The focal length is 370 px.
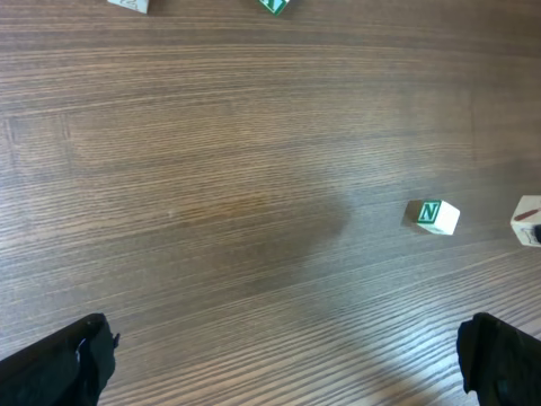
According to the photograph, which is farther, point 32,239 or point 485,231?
point 485,231

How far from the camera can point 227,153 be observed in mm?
336

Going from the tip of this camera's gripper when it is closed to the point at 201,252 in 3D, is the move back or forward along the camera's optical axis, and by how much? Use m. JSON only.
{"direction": "forward", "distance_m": 0.231}

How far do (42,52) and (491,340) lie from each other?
0.34 meters

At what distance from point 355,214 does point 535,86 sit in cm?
35.1

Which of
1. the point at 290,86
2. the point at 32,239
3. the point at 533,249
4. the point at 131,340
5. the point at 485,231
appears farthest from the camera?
the point at 533,249

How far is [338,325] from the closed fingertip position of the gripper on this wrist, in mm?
301

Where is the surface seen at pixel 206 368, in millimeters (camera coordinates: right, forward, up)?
(-56, 326, -146)

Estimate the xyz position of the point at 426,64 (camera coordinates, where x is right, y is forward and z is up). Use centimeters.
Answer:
(18.4, 41.9, 16.3)

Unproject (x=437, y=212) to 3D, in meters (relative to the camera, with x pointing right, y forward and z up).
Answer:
(0.182, 0.385, -0.010)

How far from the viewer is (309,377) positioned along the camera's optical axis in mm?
361

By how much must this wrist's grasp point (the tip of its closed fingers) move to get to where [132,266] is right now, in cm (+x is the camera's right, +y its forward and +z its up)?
(-11.8, 21.2, -1.8)

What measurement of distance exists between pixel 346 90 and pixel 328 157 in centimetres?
7.5

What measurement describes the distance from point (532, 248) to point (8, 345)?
593 mm

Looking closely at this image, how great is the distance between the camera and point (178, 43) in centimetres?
32.2

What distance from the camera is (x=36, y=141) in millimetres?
286

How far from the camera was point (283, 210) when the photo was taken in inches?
13.92

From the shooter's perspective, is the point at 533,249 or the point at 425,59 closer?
the point at 425,59

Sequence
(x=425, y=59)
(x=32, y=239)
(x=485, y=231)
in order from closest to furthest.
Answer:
(x=32, y=239) < (x=425, y=59) < (x=485, y=231)

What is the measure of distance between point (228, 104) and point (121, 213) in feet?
0.44

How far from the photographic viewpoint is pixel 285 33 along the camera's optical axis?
14.07 inches

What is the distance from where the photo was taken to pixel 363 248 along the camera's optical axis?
0.39m

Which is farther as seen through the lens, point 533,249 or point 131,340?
point 533,249

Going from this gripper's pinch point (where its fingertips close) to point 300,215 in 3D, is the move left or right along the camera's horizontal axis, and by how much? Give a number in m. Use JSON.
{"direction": "right", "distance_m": 0.025}

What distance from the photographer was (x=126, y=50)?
12.12 inches

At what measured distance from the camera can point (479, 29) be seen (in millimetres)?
451

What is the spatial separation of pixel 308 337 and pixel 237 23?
1.014ft
